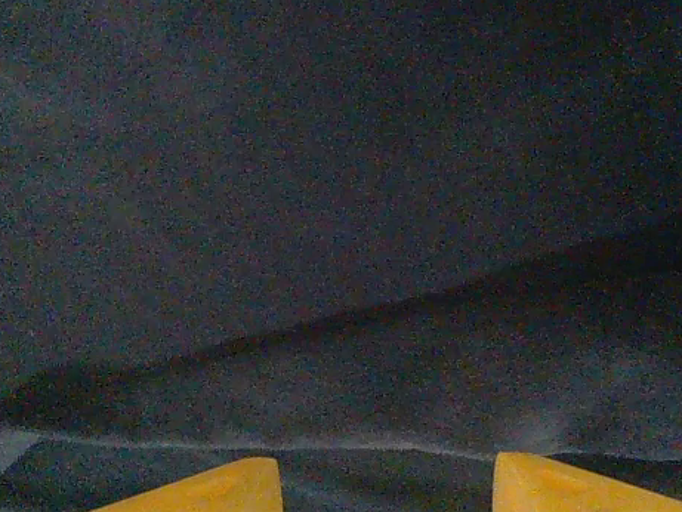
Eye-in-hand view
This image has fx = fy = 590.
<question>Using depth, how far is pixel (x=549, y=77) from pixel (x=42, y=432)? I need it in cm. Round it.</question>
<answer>Somewhere around 27 centimeters.</answer>
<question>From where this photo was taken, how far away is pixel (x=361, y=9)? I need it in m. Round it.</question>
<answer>I'd estimate 0.14 meters.</answer>
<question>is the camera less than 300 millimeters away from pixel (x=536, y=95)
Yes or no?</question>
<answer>yes</answer>
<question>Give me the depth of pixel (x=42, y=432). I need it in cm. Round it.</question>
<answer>28 centimeters.</answer>
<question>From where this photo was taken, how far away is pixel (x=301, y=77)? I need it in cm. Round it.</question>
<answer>Looks like 15 centimeters.</answer>
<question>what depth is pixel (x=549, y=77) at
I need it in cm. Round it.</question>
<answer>Estimated at 12 centimeters.</answer>
